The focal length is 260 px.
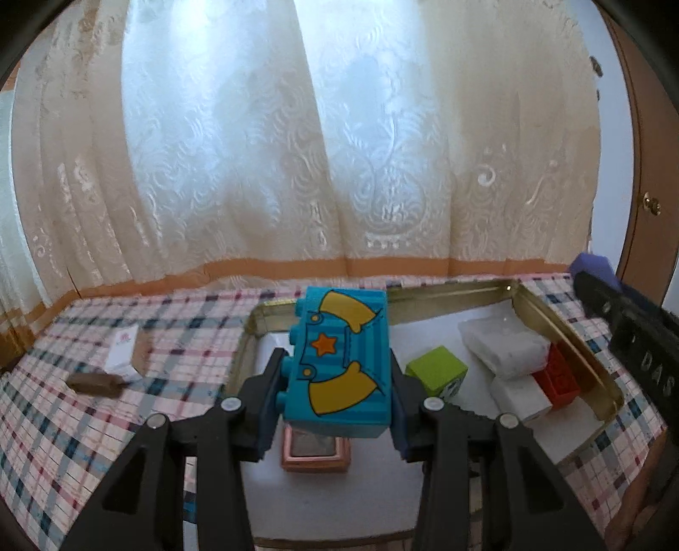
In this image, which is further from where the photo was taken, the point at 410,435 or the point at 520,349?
the point at 520,349

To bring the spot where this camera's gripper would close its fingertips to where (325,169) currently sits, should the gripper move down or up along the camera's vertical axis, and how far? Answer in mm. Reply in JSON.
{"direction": "up", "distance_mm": 176}

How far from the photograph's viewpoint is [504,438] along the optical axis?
0.182ft

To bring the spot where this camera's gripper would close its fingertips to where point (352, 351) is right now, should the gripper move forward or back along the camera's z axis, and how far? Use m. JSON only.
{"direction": "back", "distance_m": 0.030}

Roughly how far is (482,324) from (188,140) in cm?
42.3

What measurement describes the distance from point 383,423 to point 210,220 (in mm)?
358

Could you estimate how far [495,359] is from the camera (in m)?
0.17

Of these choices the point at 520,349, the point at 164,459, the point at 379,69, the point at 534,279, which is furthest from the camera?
the point at 534,279

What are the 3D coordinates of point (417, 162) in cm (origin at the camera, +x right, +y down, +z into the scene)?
(10.0, -14.9, 26.7)

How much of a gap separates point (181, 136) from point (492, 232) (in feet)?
1.50

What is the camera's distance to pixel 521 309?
237mm

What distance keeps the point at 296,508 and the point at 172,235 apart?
0.37m

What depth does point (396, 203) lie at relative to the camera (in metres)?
0.30

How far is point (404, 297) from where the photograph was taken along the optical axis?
0.25 metres

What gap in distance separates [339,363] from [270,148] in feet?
0.87

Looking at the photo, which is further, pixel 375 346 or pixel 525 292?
pixel 525 292

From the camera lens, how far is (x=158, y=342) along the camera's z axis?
271 millimetres

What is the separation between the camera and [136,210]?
291 mm

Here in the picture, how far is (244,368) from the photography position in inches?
7.52

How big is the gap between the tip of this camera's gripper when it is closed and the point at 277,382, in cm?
4.3

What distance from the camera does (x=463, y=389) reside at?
0.19 metres

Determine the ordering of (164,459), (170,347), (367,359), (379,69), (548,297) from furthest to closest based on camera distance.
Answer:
(548,297), (170,347), (379,69), (367,359), (164,459)

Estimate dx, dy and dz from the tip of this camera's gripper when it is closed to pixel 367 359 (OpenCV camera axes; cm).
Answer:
(1.4, -0.8, -3.2)

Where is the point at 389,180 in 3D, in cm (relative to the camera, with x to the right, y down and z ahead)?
(6.9, -13.1, 28.5)

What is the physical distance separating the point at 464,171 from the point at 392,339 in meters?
0.23

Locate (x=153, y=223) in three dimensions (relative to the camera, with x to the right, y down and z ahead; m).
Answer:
(-0.261, -0.098, 0.306)

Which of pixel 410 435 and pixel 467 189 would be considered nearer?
pixel 410 435
